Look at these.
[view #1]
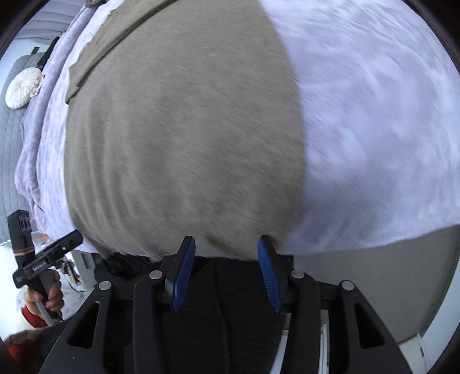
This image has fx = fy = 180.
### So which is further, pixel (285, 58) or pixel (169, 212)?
pixel (169, 212)

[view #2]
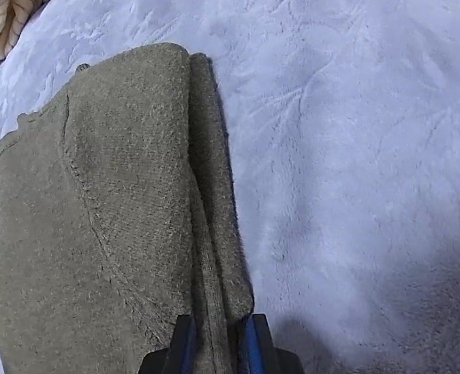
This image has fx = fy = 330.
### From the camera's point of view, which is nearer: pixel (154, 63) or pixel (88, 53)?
pixel (154, 63)

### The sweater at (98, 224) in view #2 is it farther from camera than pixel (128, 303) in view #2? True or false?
true

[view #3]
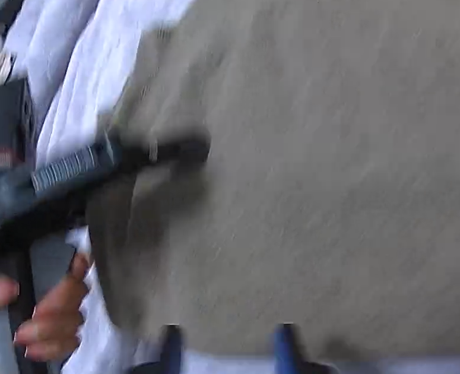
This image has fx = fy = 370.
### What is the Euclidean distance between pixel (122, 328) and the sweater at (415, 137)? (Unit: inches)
9.9 inches

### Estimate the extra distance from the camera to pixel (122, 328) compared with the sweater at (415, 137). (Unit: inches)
5.1 inches

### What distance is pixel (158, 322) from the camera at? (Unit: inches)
9.4 inches

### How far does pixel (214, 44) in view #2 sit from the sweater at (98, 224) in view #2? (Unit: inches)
5.1 inches

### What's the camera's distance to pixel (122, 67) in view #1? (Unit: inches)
5.4 inches

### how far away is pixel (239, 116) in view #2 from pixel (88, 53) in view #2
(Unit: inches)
7.2 inches

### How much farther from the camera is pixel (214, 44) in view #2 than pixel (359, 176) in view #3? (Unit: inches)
1.4 inches

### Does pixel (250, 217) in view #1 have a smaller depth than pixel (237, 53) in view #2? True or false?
true

